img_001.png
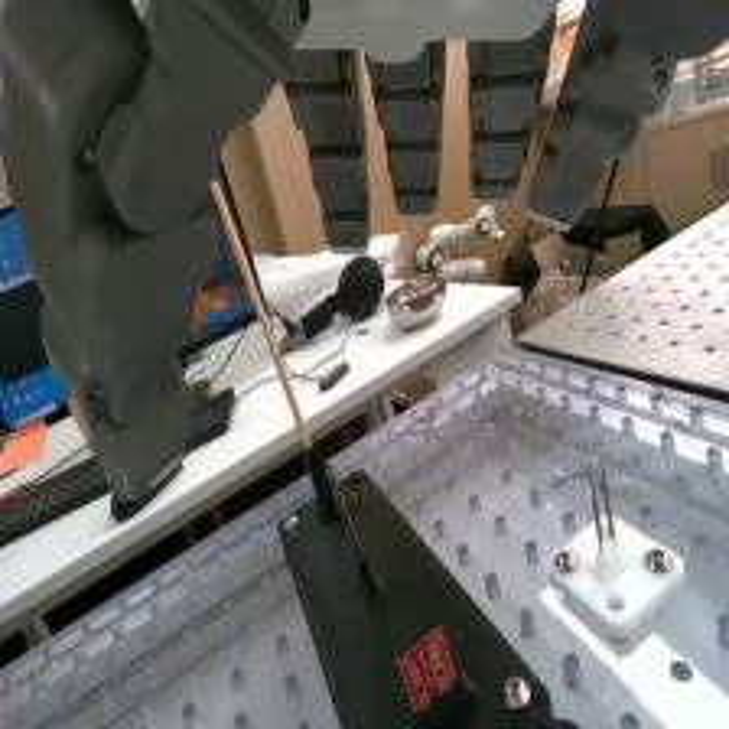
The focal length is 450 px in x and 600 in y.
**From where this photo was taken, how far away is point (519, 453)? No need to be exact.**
29 centimetres.

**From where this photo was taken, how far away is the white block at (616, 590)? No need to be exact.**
18 centimetres.

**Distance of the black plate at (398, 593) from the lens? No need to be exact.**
22 centimetres.

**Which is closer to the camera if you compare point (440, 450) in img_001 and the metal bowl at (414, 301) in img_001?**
Point (440, 450) in img_001.

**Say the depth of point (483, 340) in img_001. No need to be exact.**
77 centimetres.

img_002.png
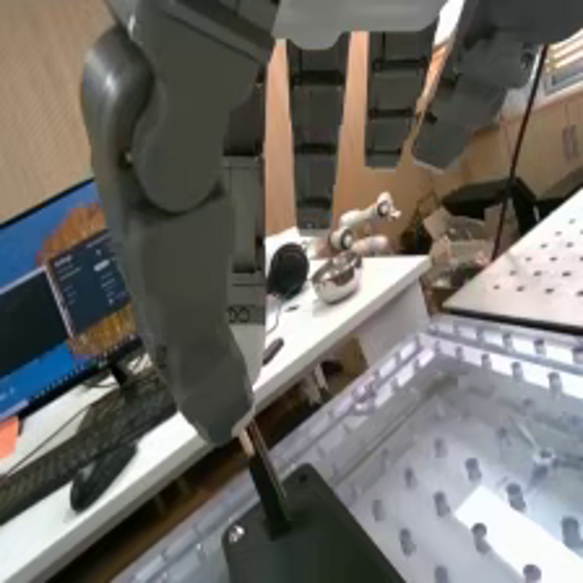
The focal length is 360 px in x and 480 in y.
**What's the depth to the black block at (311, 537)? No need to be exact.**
20 centimetres.

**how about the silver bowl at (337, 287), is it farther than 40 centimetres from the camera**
Yes.

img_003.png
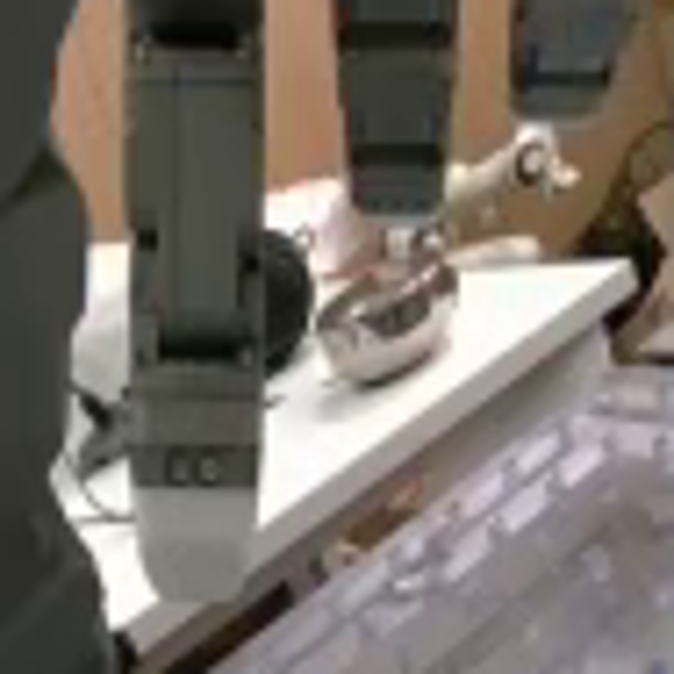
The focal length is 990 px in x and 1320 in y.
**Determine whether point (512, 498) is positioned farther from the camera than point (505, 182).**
No.

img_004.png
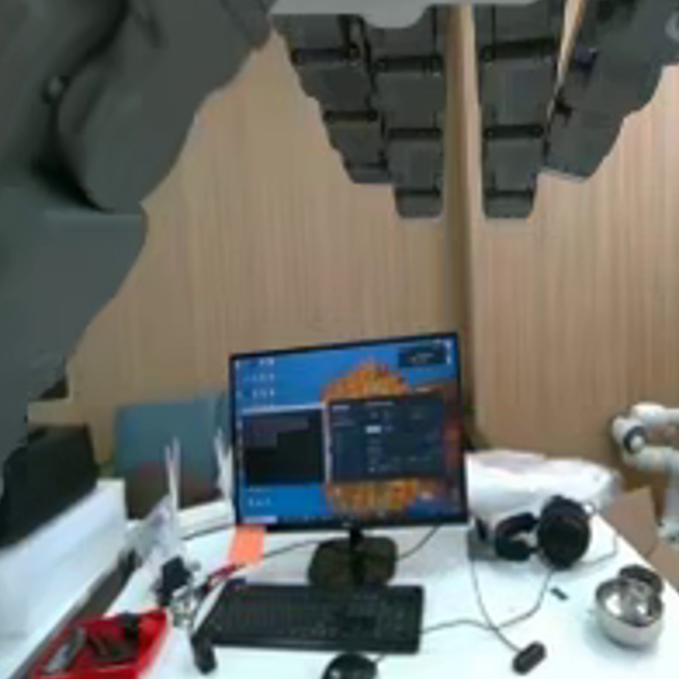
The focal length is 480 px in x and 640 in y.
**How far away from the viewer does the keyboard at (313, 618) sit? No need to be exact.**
93 centimetres.

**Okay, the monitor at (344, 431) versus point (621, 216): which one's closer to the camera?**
The monitor at (344, 431).

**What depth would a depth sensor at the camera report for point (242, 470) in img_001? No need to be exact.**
63 centimetres.

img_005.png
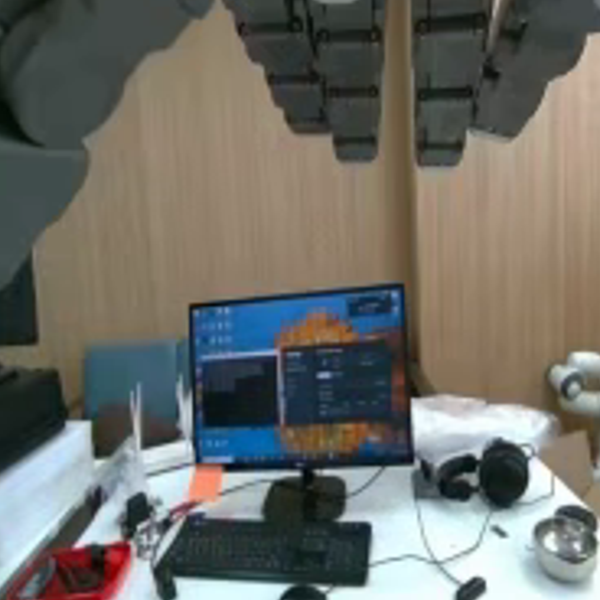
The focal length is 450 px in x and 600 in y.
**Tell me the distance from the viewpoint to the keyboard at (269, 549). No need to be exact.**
94 centimetres.

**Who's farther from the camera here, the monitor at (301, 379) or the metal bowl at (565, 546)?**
The monitor.

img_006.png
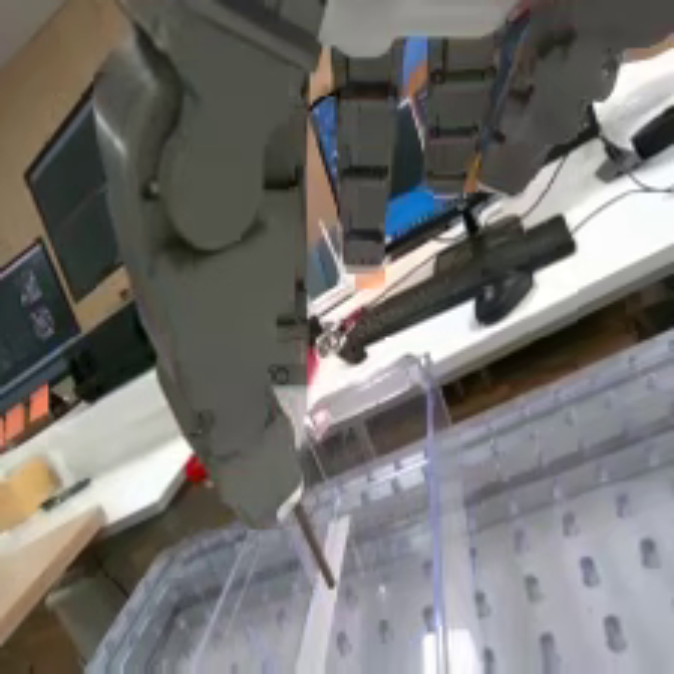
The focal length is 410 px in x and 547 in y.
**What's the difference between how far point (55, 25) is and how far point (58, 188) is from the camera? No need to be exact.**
152 centimetres.

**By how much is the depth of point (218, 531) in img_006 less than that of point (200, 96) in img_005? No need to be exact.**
234 centimetres.

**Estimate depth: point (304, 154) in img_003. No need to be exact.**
269 centimetres.

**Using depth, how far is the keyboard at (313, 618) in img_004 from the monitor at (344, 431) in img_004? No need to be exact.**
31 centimetres.

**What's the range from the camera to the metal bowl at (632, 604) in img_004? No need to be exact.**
79 centimetres.

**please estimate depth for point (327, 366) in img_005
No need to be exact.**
108 centimetres.

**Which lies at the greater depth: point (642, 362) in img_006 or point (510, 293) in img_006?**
Point (510, 293) in img_006.

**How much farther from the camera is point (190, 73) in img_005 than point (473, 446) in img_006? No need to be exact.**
242 centimetres.

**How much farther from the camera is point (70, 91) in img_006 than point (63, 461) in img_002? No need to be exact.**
211 centimetres.

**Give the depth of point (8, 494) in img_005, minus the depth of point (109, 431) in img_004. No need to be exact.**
-180 centimetres.

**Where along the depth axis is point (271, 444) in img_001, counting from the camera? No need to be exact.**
64 centimetres.

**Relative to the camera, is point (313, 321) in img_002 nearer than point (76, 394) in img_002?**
Yes.

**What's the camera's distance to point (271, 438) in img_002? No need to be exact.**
100 centimetres.

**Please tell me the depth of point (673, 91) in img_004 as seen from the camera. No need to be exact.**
249 centimetres.

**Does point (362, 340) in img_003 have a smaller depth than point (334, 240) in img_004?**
Yes.

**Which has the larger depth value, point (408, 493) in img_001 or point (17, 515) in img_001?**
Point (17, 515) in img_001.

